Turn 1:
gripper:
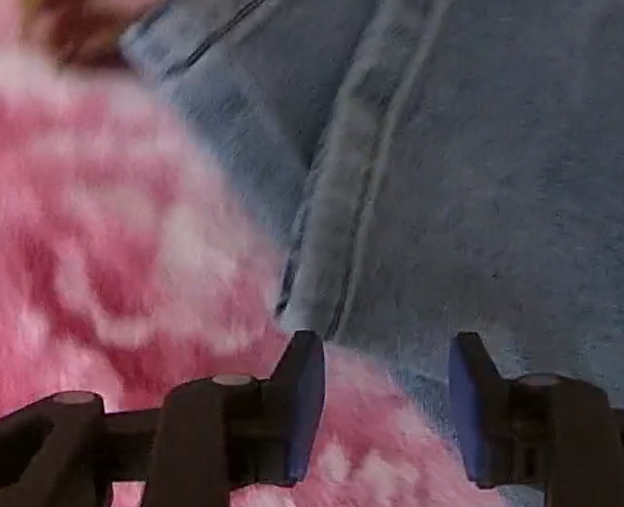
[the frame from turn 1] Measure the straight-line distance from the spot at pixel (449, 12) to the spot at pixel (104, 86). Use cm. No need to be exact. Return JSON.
{"answer_cm": 11}
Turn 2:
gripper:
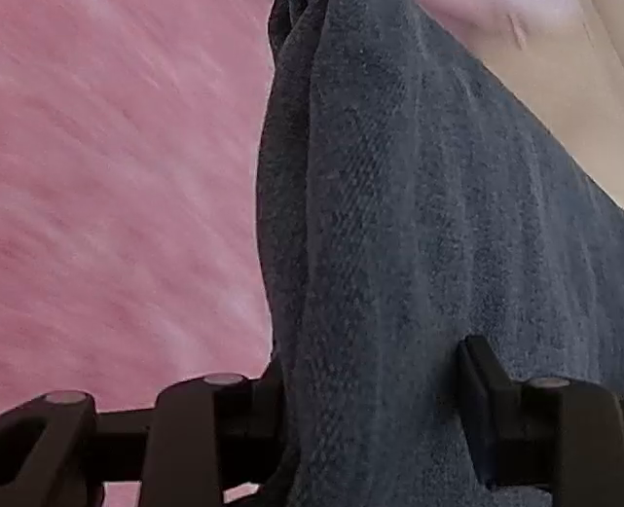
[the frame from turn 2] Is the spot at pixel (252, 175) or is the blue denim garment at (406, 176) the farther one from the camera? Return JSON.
{"answer": "spot at pixel (252, 175)"}
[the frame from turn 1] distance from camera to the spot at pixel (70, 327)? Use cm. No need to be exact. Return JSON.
{"answer_cm": 18}
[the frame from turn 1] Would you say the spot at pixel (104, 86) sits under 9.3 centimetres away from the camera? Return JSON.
{"answer": false}
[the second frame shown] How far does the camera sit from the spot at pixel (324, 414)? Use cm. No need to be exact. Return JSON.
{"answer_cm": 11}
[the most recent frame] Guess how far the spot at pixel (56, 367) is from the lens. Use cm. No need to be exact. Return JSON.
{"answer_cm": 51}
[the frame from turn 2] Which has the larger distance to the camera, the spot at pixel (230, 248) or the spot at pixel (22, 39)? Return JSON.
{"answer": "spot at pixel (230, 248)"}
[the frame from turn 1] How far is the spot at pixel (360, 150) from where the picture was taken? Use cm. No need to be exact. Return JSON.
{"answer_cm": 20}
